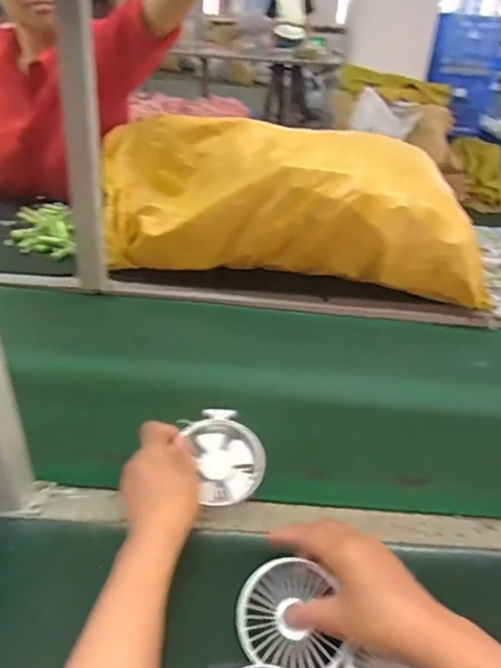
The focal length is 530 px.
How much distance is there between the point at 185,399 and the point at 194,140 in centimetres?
46.5

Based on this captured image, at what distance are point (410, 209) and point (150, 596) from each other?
65.8 cm

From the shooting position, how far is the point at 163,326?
2.653 ft

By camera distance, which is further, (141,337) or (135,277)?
(135,277)

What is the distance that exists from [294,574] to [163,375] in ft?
1.12

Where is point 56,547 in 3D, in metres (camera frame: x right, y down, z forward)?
(-0.181, 0.199, 0.501)

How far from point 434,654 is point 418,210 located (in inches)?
24.98

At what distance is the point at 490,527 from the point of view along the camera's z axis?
53.4cm

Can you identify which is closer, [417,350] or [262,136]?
[417,350]

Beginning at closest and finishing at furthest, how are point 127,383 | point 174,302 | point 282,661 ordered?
point 282,661, point 127,383, point 174,302

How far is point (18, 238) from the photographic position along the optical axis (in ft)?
3.21

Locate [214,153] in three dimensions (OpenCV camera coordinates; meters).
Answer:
(-0.060, -0.301, 0.880)

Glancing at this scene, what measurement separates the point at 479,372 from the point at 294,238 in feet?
1.14

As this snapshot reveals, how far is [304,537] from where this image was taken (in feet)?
1.43

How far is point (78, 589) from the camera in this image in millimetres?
490

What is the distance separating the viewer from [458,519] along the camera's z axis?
536 mm

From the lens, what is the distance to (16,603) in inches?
18.23

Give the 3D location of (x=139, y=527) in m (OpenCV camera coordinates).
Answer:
(-0.091, 0.158, 0.439)

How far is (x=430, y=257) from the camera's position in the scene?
0.85 meters

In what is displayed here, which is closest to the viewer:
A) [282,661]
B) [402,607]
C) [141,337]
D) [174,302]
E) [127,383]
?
[402,607]

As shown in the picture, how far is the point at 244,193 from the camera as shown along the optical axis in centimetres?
83.0

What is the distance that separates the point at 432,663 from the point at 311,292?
60.2cm
